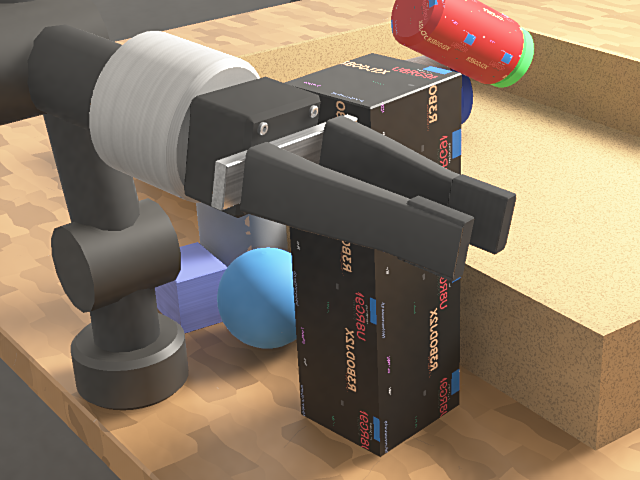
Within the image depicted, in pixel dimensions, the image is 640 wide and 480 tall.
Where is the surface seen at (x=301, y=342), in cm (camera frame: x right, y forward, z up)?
(-1.1, 67.1, -6.0)

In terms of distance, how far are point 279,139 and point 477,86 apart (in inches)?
32.02

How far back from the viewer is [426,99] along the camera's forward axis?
59.3 cm

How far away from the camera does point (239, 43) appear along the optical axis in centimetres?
145.3

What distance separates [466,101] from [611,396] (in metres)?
0.492

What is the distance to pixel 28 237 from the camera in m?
0.949

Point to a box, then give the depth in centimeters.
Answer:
(372, 298), 61.1 centimeters

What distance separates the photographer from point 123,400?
70.3cm

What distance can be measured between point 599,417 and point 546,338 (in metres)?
0.053

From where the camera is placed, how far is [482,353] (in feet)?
2.348

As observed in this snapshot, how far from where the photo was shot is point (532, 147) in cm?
107.3

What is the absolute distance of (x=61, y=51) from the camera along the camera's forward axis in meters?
0.509

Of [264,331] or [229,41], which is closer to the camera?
[264,331]

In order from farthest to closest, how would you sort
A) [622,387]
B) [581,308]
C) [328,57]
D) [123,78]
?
[328,57] → [581,308] → [622,387] → [123,78]

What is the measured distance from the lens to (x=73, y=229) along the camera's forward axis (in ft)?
2.202

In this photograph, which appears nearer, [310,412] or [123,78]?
[123,78]

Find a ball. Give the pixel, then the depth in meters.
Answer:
[259, 298], 0.730 meters

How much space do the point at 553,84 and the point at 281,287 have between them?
53.4cm

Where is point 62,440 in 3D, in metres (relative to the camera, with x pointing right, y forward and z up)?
(-0.407, 1.817, -0.317)
